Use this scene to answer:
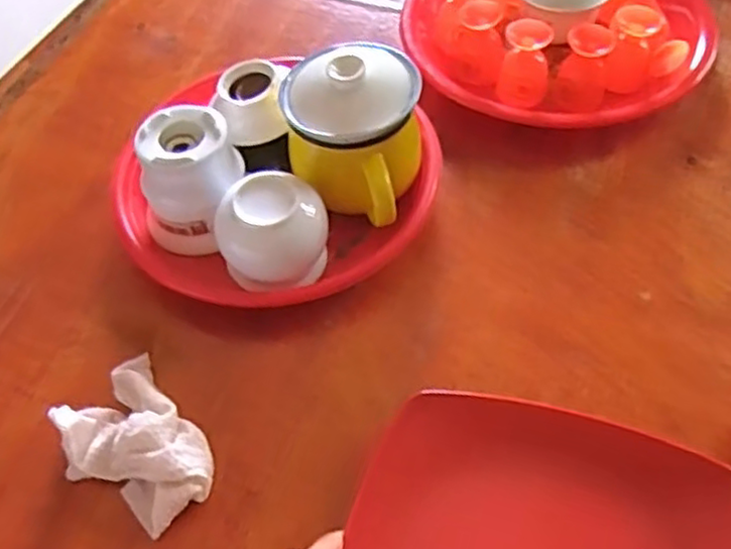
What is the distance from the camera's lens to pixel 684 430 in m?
0.419

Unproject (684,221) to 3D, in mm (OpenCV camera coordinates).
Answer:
(229, -38, 510)

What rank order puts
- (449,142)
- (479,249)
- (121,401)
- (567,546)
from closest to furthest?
(567,546) < (121,401) < (479,249) < (449,142)

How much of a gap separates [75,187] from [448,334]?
0.326 meters

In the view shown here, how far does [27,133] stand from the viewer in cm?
60.7

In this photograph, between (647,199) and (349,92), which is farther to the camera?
(647,199)

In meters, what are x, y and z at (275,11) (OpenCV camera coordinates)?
(-0.086, -0.252, 0.678)

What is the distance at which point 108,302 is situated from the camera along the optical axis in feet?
1.620

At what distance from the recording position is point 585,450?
409mm

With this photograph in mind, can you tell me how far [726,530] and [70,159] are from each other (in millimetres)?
537

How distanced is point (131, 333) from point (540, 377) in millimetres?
272

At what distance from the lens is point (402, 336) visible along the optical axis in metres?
0.460

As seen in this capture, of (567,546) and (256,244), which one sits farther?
(256,244)

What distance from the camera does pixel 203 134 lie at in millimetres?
486

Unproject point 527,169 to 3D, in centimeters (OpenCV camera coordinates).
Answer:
(12.4, -8.0, 54.0)

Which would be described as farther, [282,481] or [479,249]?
[479,249]

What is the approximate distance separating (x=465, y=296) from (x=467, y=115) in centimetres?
16.9

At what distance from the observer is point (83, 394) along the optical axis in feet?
1.498

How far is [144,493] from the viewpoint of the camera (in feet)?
1.375

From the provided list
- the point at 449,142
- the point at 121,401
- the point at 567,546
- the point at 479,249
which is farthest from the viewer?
the point at 449,142

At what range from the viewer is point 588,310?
466 mm

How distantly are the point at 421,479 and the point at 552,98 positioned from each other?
33.6cm

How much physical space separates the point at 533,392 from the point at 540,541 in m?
0.091
